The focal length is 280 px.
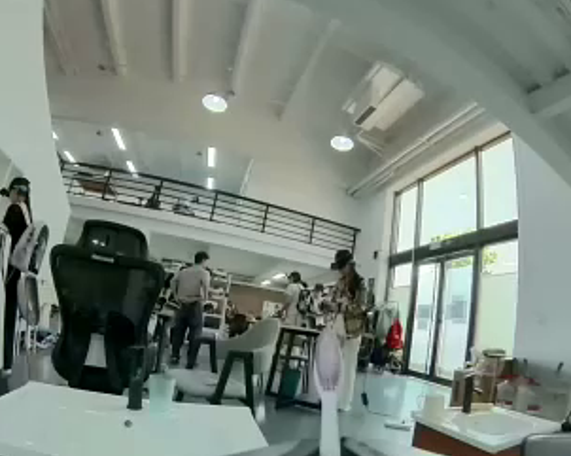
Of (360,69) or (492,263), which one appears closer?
(492,263)

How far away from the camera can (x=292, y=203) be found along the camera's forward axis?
7300mm

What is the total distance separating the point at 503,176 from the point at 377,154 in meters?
3.145

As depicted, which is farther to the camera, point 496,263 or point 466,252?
point 466,252

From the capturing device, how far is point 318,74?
580.1 centimetres

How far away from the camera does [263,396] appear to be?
245.0cm

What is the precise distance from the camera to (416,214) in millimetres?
5941

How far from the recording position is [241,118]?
704.4 cm

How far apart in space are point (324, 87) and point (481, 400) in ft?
20.613

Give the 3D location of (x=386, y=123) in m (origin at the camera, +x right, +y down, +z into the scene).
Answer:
(2.000, -2.208, 5.731)

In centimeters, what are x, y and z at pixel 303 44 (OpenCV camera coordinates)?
(25.7, -355.5, 535.2)

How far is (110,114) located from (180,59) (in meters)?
1.970

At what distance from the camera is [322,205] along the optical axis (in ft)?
24.489

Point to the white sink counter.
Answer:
[67, 430]

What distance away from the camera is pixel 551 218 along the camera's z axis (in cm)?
278.1

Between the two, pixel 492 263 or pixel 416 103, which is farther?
pixel 416 103

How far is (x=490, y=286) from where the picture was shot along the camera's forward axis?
3749 mm

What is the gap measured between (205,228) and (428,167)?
489.6cm
